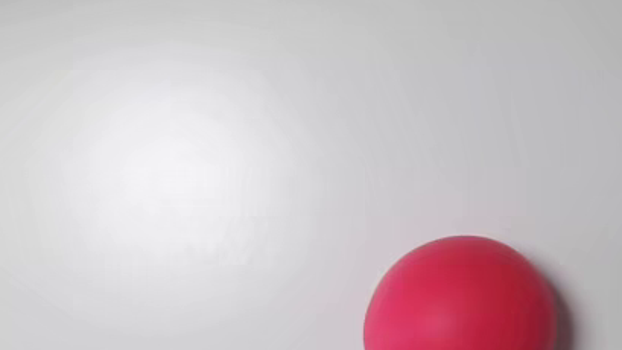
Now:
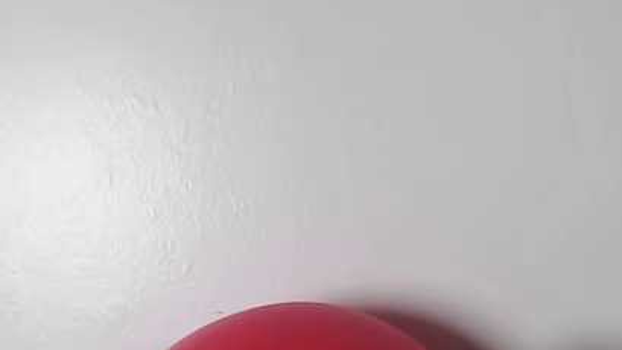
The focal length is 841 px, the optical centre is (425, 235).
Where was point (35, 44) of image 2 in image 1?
[341, 84]
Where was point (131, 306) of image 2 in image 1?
[379, 242]
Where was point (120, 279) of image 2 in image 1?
[376, 226]
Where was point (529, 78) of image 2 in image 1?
[609, 165]
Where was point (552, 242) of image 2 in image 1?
[607, 251]
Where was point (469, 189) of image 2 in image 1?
[569, 216]
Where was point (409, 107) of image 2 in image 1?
[547, 168]
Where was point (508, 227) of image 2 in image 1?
[586, 239]
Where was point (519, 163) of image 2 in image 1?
[597, 208]
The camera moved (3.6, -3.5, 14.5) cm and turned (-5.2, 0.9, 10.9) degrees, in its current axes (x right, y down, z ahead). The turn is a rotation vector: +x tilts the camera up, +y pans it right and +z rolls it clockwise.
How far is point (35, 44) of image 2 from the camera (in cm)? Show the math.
Same point in image 1: (341, 84)
Lens distortion: too large to triangulate
Depth ≈ 15.9 cm
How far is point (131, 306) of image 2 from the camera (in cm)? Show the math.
Same point in image 1: (379, 242)
Lens distortion: too large to triangulate
Depth ≈ 15.8 cm
